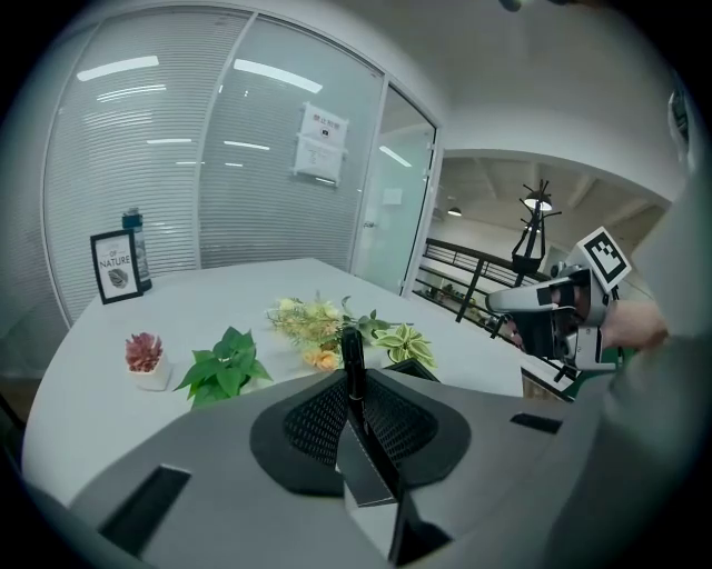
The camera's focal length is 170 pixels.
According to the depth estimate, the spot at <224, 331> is 288 mm from the camera.
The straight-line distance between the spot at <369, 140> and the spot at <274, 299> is 1389 mm.
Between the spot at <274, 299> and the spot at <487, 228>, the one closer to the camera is the spot at <274, 299>.
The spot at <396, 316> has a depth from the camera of 475 mm.
